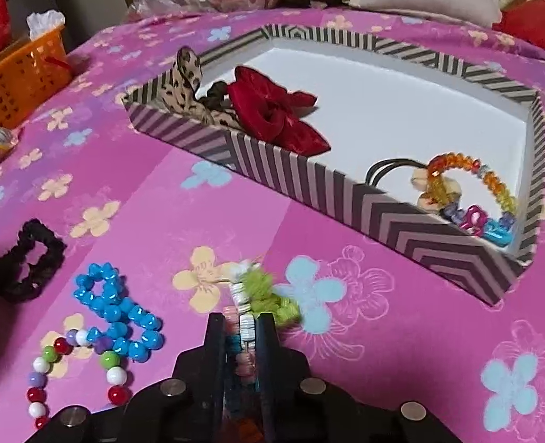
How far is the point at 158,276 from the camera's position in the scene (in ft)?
0.562

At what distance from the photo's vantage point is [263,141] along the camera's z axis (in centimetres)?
19.1

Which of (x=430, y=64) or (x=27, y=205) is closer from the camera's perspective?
(x=27, y=205)

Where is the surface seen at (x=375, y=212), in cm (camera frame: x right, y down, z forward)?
(5.0, -0.5, 15.4)

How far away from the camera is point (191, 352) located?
0.309 ft

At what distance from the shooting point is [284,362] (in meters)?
0.092

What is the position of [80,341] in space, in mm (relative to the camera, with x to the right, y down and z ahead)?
(-98, 61, 138)

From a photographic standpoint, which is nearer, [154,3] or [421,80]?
[421,80]

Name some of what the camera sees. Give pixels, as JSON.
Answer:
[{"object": "beaded bracelet", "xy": [245, 331]}]

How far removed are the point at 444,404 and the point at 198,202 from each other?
0.181 meters

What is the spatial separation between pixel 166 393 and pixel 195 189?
0.162m

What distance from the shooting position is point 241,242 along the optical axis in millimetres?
181

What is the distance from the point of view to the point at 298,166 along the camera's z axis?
6.65 inches

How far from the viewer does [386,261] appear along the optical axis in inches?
6.35

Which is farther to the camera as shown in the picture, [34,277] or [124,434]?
[34,277]

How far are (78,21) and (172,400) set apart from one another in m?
1.898

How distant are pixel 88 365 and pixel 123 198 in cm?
12.7

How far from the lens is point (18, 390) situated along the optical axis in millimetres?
124
